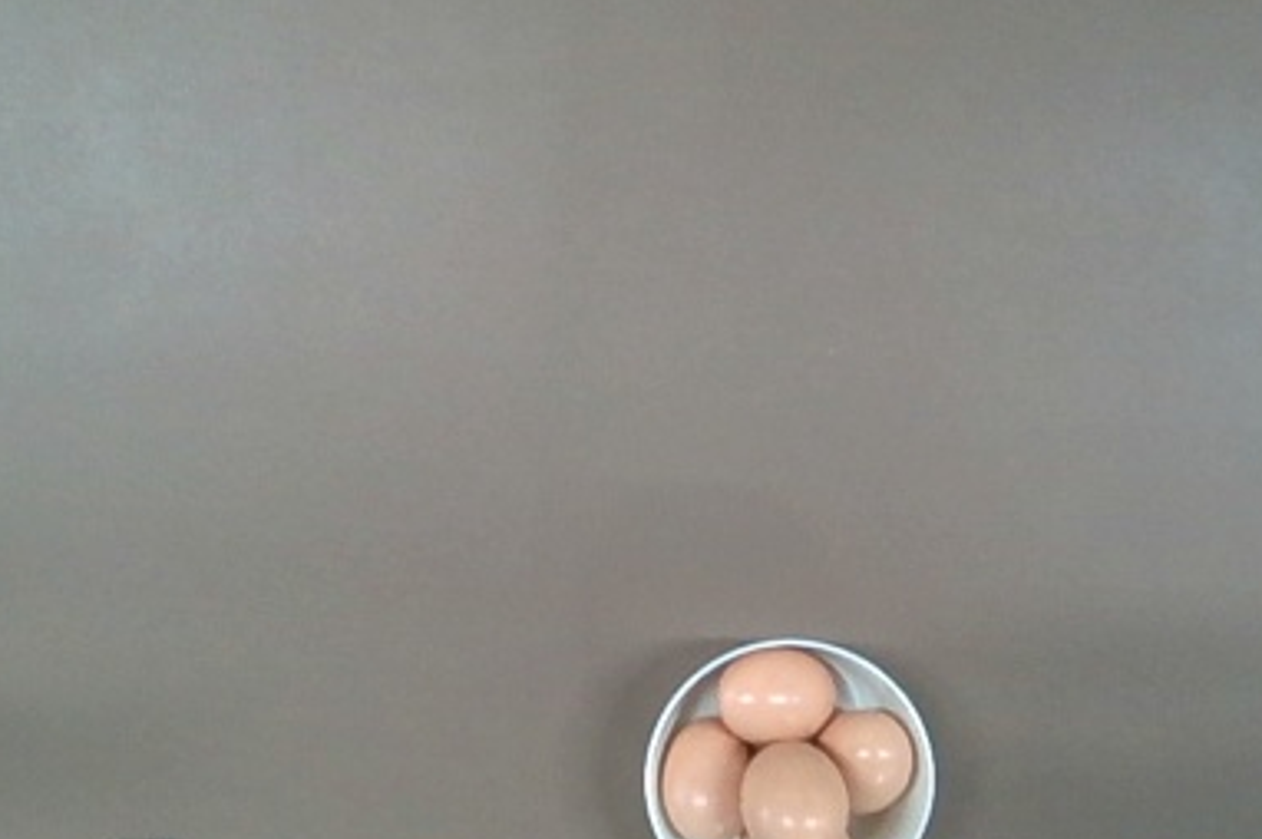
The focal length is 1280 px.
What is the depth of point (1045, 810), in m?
0.57
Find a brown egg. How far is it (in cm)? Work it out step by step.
Pixel: (794, 797)
Opposite edges: (741, 804), (847, 804)
Size in pixels = 847 - 741 = 106 px
True size: about 4.2 cm
Distance from the camera = focal length * true size / size in pixels = 1280 * 4.2 / 106 = 50.7 cm
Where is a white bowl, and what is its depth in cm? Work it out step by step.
Pixel: (890, 837)
Opposite edges: (645, 779), (933, 779)
Size in pixels = 933 - 645 = 288 px
True size: about 12.1 cm
Distance from the camera = focal length * true size / size in pixels = 1280 * 12.1 / 288 = 53.8 cm
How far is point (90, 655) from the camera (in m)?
0.57
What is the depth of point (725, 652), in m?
0.57
